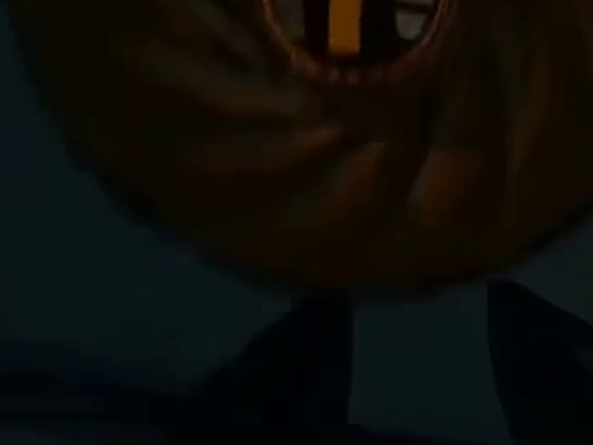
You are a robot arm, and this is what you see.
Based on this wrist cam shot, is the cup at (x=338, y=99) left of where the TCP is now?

Yes

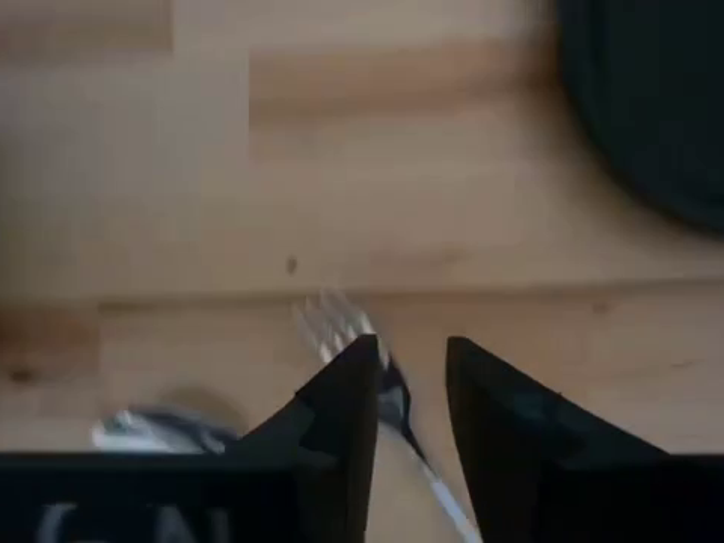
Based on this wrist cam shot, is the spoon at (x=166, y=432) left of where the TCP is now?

Yes

